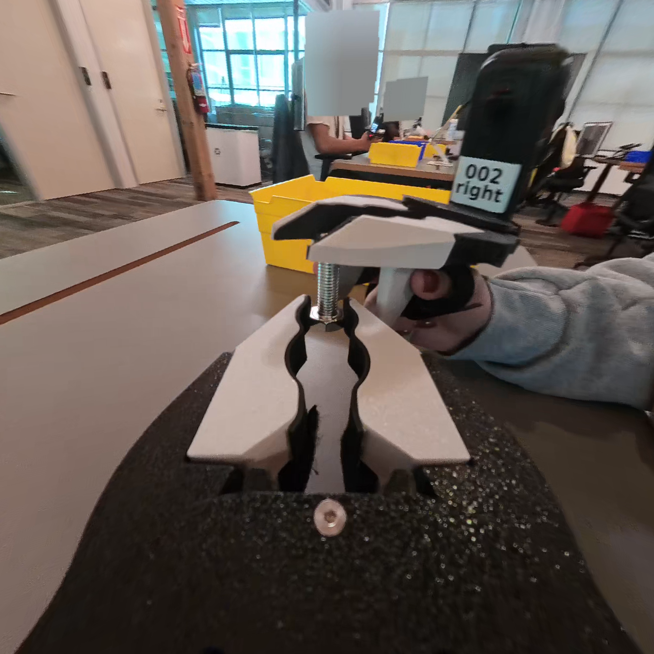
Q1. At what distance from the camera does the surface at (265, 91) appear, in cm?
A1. 488.1 cm.

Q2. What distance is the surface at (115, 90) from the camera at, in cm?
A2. 334.0 cm.

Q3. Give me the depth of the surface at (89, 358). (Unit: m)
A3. 0.242 m.

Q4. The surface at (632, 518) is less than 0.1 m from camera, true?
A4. No.

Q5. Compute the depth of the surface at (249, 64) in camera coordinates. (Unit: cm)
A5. 473.0 cm.

